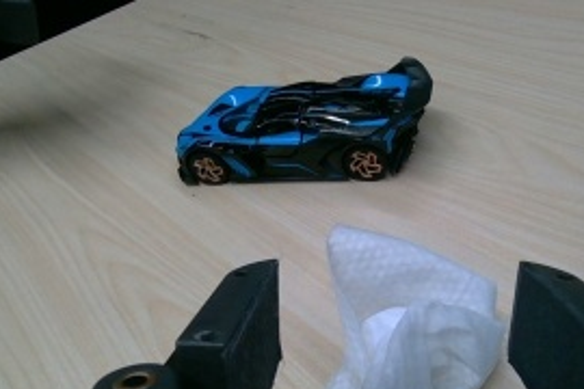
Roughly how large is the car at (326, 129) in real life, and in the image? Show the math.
True span ≈ 13.2 cm
Opposite edges: (178, 154), (422, 114)
Apparent span = √((422 − 178)² + (154 − 114)²) = 247 px
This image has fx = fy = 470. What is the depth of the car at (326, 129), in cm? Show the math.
Depth = focal length × true span ÷ apparent span = 470 × 13.2 ÷ 247 = 25.1 cm
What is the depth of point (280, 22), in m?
0.42
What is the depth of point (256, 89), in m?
0.28
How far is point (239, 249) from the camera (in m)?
0.23
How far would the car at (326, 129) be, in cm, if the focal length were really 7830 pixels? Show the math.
Depth = focal length × true span ÷ apparent span = 7830 × 13.2 ÷ 247 = 418.4 cm
